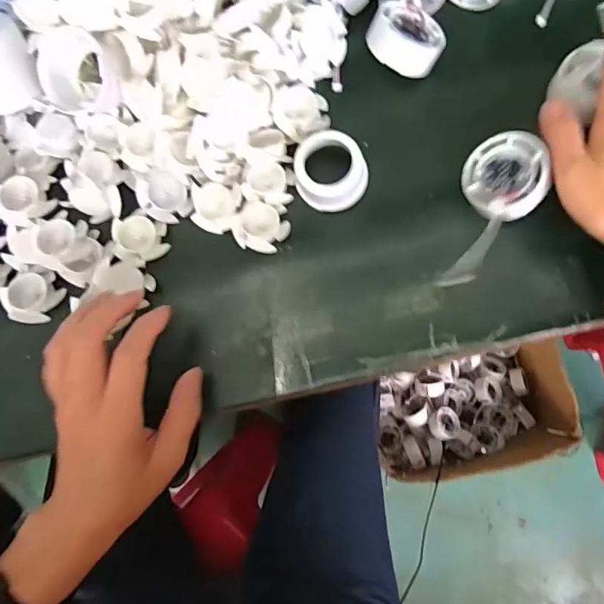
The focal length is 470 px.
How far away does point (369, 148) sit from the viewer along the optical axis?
370mm

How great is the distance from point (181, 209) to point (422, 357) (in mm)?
208

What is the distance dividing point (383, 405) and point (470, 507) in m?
0.338

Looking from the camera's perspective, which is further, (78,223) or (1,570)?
(78,223)

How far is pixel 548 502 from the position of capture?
3.188 feet

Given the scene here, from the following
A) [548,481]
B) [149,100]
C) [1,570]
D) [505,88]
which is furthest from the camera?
[548,481]

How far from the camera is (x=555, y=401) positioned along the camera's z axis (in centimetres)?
80.4

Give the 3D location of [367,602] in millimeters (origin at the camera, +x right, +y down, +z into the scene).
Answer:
(70, 315, 501)

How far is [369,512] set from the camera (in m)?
0.555

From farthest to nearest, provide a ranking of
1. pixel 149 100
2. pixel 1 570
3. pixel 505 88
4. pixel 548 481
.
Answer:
pixel 548 481 > pixel 505 88 > pixel 149 100 > pixel 1 570

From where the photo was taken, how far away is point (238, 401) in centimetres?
34.5

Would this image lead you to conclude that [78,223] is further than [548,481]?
No

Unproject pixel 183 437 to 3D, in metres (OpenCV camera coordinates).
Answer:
(-0.075, 0.086, 0.310)

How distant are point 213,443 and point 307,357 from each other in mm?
735

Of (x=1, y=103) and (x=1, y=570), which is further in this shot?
(x=1, y=103)

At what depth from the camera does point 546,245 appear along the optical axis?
0.342 m

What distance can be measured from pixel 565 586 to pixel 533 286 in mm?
923

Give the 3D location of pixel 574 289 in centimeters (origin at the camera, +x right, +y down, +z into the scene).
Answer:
(19.8, -0.9, 33.2)

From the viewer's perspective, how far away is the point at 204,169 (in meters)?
0.343

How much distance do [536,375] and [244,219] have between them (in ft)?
2.423

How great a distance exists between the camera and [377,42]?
1.148 ft

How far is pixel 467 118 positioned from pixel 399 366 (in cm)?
20.1

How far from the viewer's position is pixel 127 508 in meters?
0.291
